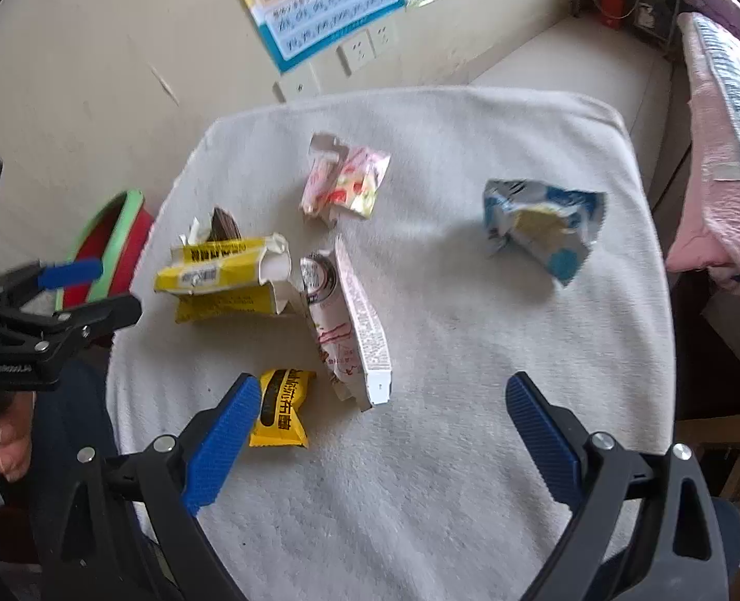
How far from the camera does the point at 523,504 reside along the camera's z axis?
15.6cm

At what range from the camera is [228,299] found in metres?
0.217

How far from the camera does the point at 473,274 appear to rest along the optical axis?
218 mm

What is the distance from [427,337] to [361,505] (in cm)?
12.5

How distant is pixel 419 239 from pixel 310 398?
0.467 feet

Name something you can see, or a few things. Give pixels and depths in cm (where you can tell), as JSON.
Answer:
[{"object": "small yellow sachet", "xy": [282, 408], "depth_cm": 17.7}, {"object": "crushed yellow carton", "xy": [220, 269], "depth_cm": 20.3}, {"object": "flattened pink-and-white carton", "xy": [346, 336], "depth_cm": 18.4}, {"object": "poster", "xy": [329, 3]}, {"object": "crumpled blue-and-white packet", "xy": [547, 227], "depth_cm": 18.6}, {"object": "crumpled pink wrapper", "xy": [342, 183], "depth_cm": 22.6}]

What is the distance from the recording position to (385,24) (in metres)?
0.548

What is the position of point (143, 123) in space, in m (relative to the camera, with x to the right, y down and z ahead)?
(-0.382, -0.287, 0.367)

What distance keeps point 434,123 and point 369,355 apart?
238 millimetres

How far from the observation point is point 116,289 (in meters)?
0.287

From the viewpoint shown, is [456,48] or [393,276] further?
[456,48]

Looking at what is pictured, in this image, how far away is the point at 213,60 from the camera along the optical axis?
1.252ft

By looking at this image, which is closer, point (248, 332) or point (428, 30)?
point (248, 332)

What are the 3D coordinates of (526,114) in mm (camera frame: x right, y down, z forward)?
(157, -186, 253)

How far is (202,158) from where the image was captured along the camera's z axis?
0.354m

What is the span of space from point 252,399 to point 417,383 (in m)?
0.121

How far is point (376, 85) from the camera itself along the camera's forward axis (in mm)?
678

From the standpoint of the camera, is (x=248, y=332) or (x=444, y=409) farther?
(x=248, y=332)
